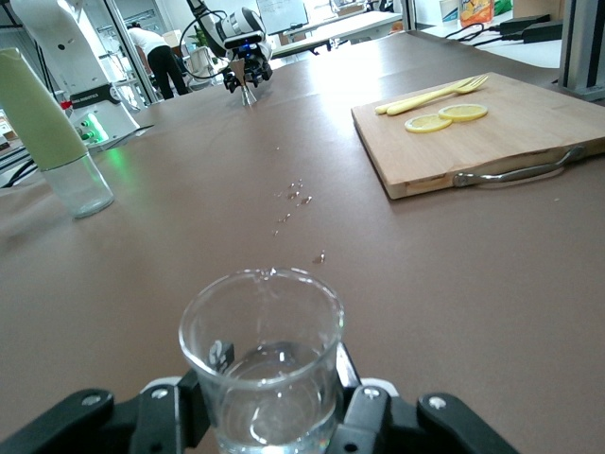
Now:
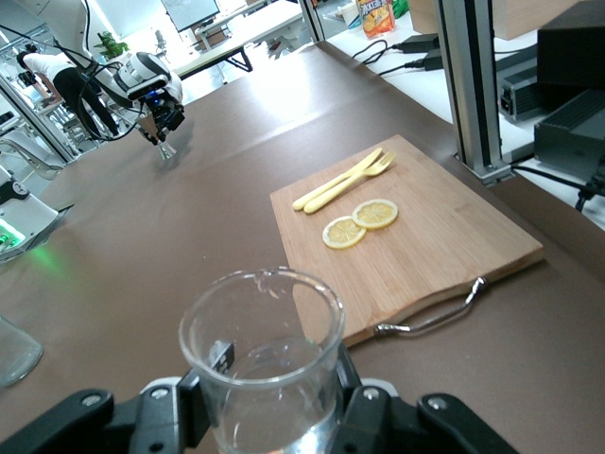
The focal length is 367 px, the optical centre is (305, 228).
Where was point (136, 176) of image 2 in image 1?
[216, 108]
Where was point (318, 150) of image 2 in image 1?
[402, 89]
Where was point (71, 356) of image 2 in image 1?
[138, 203]
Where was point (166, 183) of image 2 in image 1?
[245, 111]
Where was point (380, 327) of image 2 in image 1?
[461, 174]
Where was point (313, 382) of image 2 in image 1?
moved
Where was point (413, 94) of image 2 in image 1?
[508, 56]
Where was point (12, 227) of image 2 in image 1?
[100, 126]
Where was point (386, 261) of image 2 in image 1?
[471, 137]
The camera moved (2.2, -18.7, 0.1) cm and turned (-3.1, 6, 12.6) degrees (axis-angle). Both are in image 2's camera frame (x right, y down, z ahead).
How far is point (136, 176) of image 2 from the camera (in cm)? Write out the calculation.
Match in image 1: (216, 108)
Lens distortion: small
Without the rotation = (216, 108) rotated by (3.1, -6, -12.6) degrees = (144, 109)
Shift in y = 109 − 176 = -67 px
Pixels from centre = 109 − 228 = -119 px
Depth = (focal length × move down − pixels from centre × move ahead) / shift = (367 × (-18.7) − (-119) × 0.1) / (-67) = (-6862.9 − (-11.9)) / (-67) = -6851 / (-67) = 102.3 cm
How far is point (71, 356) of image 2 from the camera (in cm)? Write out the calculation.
Match in image 1: (138, 203)
Lens distortion: small
Without the rotation = (138, 203) rotated by (3.1, -6, -12.6) degrees = (85, 225)
Shift in y = 225 − 356 = -131 px
Pixels from centre = 225 − 228 = -3 px
Depth = (focal length × move down − pixels from centre × move ahead) / shift = (367 × (-18.7) − (-3) × 0.1) / (-131) = (-6862.9 − (-0.3)) / (-131) = -6862.6 / (-131) = 52.4 cm
